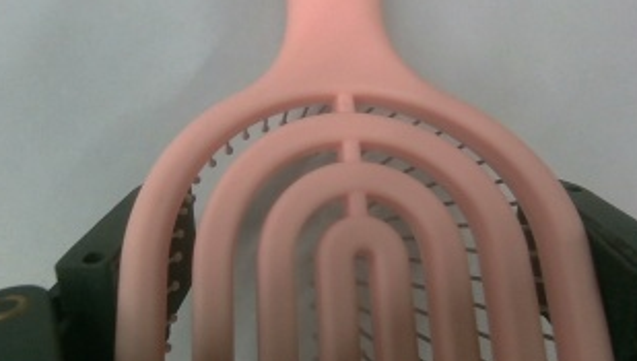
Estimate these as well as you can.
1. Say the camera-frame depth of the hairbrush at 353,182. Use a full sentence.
The hairbrush at 353,182 appears at a camera distance of 6.8 cm.
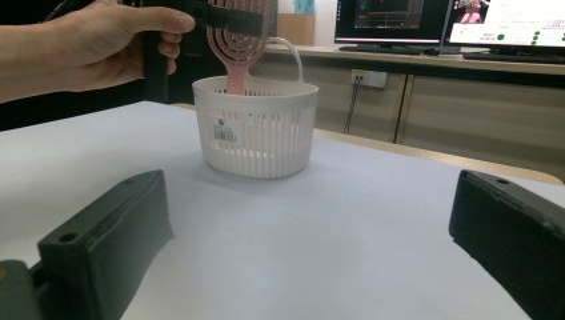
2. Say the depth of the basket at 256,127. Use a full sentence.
The basket at 256,127 appears at a camera distance of 31.7 cm.
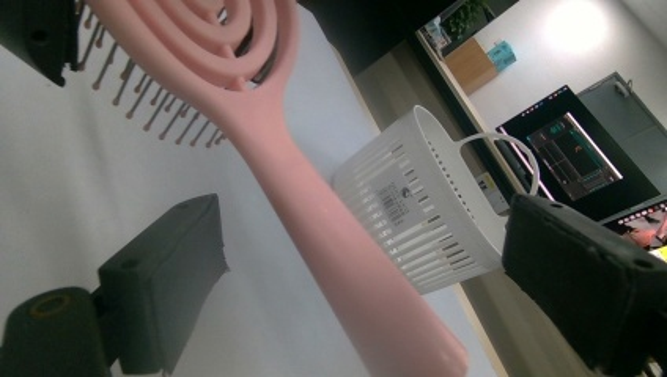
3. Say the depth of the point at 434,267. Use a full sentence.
The point at 434,267 appears at a camera distance of 27.2 cm.
